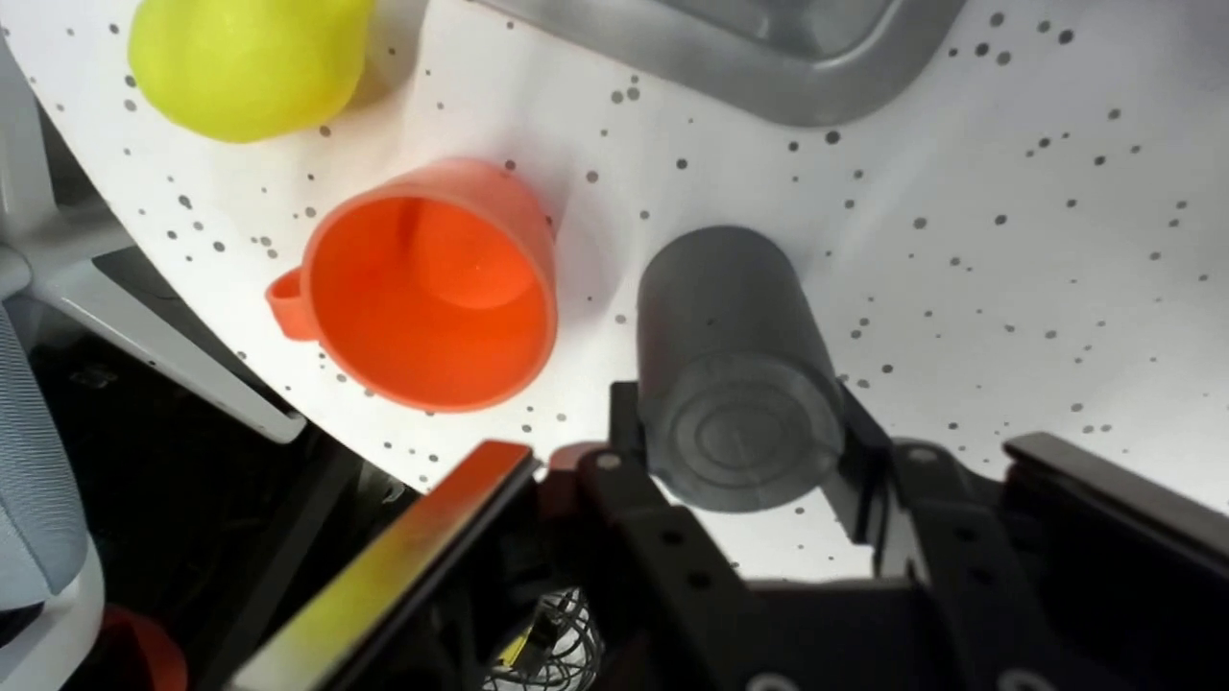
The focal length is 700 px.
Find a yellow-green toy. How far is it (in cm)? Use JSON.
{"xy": [250, 62], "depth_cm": 13.9}
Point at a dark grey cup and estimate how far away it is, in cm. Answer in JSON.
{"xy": [731, 297], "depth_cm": 15.5}
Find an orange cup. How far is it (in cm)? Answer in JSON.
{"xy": [431, 297], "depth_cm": 19.5}
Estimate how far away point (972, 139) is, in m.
0.165
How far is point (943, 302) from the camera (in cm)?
18.6
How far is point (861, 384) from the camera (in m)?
0.202
